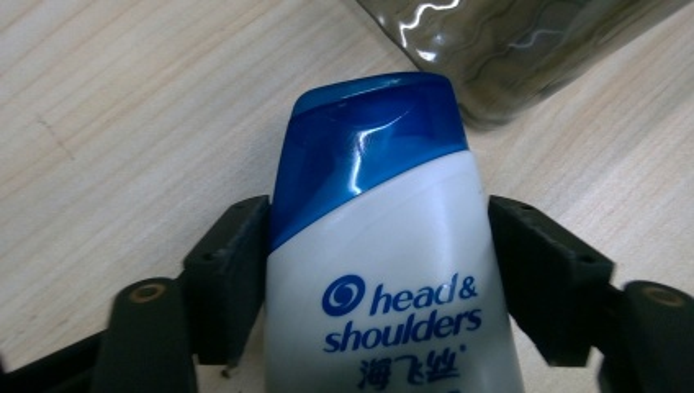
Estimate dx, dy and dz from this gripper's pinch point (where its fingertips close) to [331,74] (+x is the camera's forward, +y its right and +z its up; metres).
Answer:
(0.002, -0.015, 0.047)

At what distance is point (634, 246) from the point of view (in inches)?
4.35

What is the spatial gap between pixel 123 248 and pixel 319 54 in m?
0.086

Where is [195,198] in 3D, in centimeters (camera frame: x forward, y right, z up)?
(10.9, -4.7, -0.1)

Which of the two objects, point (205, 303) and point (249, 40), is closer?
point (205, 303)

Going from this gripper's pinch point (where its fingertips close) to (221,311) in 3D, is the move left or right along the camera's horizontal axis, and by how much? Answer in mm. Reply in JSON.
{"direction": "left", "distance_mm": 32}

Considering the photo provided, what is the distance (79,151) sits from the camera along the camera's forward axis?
11.0cm

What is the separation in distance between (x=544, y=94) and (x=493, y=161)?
0.095 ft

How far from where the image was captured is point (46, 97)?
0.368 ft

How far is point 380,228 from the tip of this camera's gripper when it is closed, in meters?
0.047

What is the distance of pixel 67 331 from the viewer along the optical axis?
0.103 m

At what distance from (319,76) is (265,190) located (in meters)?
0.041

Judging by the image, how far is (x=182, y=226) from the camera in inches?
4.25

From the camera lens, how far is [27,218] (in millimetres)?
107

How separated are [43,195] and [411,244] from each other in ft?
0.373

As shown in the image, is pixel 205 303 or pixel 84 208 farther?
pixel 84 208

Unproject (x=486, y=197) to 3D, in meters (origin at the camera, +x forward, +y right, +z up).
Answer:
(0.111, 0.044, 0.000)

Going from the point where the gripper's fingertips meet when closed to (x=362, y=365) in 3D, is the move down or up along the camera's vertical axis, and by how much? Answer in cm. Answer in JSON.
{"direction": "down", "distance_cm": 2.3}

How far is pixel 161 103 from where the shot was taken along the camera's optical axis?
0.113m

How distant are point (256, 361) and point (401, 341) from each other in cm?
5.4

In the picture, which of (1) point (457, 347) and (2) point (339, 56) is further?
(2) point (339, 56)

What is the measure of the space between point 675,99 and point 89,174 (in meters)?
0.191

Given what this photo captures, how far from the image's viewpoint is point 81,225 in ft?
0.352

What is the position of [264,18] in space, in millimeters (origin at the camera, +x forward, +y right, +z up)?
(117, -27, 59)

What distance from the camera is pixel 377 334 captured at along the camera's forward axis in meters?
0.064
